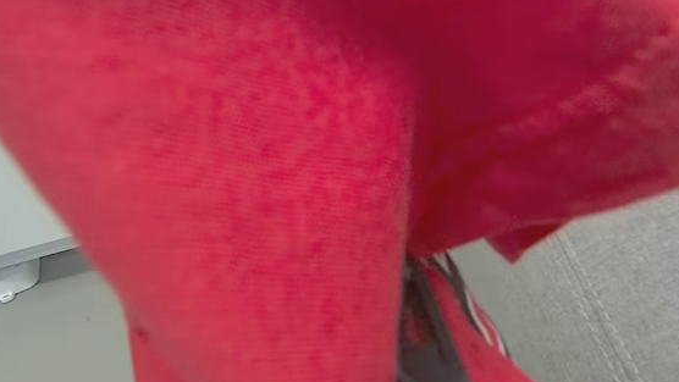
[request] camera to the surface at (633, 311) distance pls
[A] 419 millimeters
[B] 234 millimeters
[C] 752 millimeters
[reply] B
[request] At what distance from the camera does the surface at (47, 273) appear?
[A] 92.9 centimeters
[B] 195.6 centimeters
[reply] A
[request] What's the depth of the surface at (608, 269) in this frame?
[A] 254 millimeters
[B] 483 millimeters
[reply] A
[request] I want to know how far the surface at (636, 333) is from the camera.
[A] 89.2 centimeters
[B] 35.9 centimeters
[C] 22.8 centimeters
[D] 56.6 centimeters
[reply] C
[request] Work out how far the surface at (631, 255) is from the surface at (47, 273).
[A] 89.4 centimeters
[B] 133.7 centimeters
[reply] A
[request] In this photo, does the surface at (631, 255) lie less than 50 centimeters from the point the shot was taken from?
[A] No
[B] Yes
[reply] B
